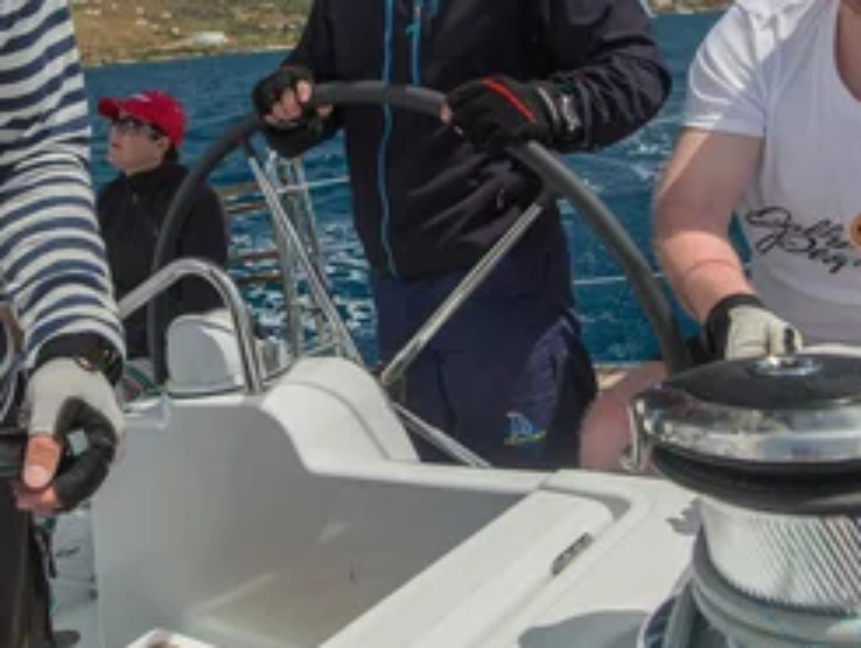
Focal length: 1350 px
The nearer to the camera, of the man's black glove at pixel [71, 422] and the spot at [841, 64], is the man's black glove at pixel [71, 422].
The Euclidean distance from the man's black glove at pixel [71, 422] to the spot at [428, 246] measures 3.3 ft.
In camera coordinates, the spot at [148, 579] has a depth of 5.8 ft.
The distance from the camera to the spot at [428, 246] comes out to 6.3 ft.
